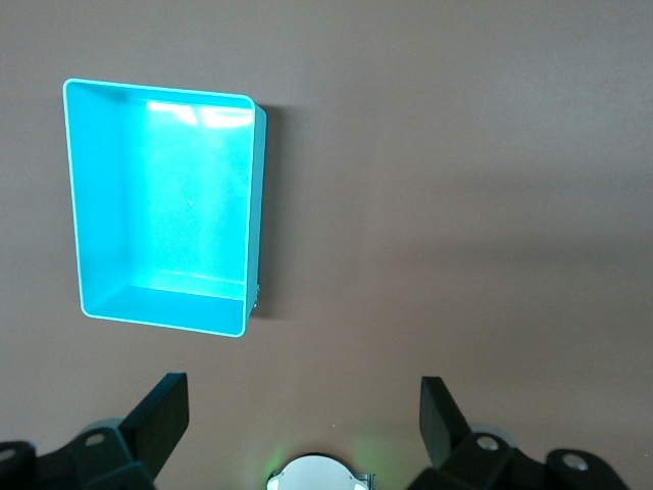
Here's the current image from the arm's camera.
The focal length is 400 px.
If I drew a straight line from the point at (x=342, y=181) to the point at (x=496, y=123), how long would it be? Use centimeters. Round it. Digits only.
23
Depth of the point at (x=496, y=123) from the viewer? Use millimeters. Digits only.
548
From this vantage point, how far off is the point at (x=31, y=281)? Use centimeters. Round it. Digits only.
67
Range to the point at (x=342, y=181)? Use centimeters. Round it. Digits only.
59
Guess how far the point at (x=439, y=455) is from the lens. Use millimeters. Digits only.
123
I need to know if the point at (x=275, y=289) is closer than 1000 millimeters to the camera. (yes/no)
Yes
